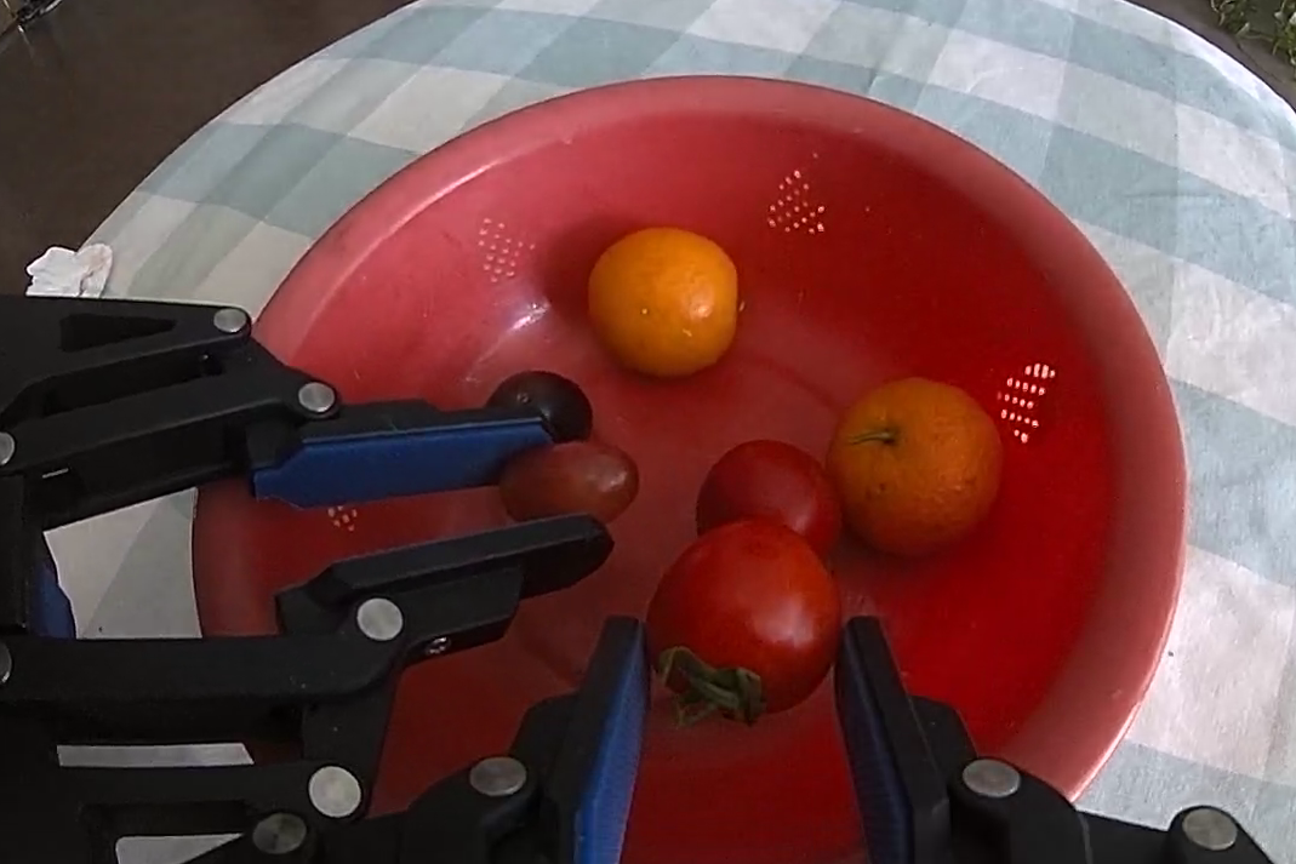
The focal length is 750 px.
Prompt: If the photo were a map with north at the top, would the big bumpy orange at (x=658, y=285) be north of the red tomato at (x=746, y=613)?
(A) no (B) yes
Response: B

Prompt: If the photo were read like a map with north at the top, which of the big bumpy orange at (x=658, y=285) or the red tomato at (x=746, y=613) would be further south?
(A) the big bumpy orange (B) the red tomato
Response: B

